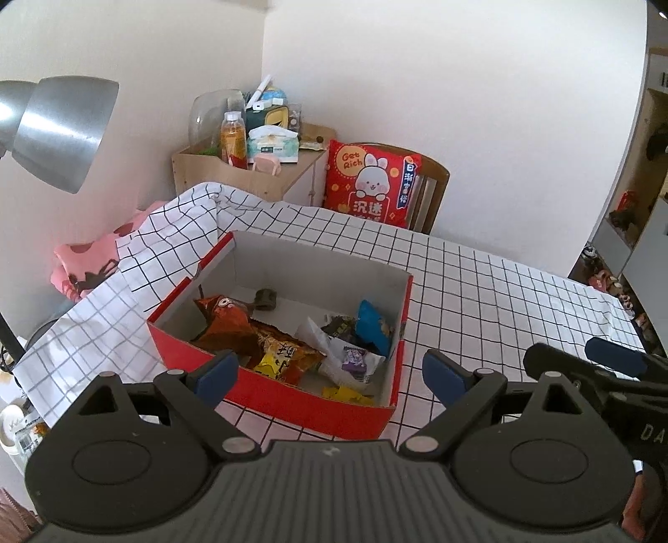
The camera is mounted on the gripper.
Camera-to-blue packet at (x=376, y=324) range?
Roughly 413 mm from the viewpoint.
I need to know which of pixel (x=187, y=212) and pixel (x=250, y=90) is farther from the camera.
Pixel (x=250, y=90) is more distant.
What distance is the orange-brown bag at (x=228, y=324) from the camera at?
Looks like 342 mm.
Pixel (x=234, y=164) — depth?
Somewhere near 748 mm.
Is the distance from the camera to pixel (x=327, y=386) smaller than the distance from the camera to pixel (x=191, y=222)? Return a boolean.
True
